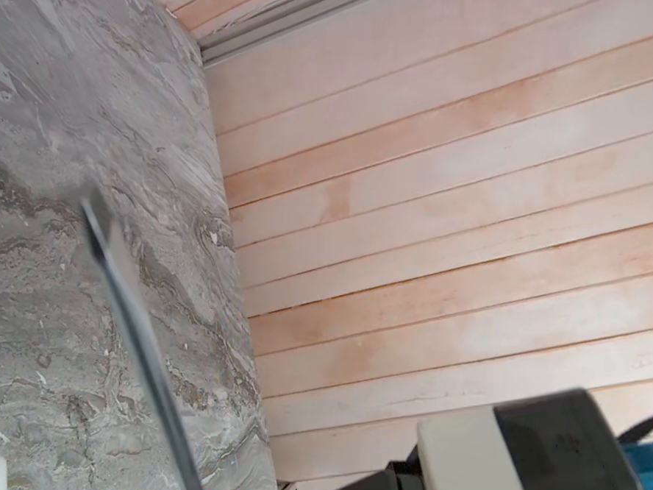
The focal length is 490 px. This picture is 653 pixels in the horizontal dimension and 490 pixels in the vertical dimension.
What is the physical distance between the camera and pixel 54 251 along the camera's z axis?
0.434 metres

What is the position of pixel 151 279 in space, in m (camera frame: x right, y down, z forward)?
(-0.204, 0.040, 0.566)

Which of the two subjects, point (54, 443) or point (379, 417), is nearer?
point (54, 443)

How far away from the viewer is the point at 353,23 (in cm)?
85.8

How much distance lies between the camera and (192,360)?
1.981 ft

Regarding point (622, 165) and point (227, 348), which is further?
point (622, 165)

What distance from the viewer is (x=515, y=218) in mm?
774

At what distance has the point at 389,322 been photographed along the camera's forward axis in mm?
809

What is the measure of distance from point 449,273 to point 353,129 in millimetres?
272

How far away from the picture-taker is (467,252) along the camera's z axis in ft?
2.584

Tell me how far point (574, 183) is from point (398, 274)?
28.5 cm

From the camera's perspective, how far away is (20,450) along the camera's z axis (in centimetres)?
35.0

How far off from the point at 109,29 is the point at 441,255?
542mm

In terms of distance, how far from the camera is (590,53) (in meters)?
0.764

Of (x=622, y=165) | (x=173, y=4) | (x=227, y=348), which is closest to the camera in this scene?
(x=227, y=348)

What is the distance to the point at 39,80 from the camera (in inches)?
18.67

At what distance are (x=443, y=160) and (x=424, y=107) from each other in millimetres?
86

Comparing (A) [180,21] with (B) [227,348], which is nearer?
(B) [227,348]

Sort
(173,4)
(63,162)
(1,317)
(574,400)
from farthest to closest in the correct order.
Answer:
(173,4)
(63,162)
(1,317)
(574,400)

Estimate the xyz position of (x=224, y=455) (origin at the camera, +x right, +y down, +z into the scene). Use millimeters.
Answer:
(-135, 260, 620)

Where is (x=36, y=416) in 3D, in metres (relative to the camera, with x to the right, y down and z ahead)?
(-0.231, 0.127, 0.371)

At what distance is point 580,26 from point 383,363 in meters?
0.548

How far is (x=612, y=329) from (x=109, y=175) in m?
0.704
